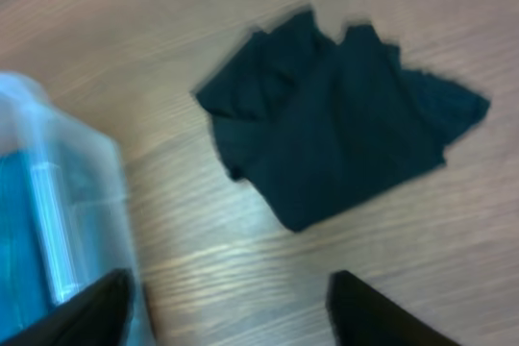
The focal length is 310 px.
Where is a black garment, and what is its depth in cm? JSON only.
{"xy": [335, 124], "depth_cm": 29.2}
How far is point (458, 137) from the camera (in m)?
0.28
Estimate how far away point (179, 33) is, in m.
0.34
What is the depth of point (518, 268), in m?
0.27
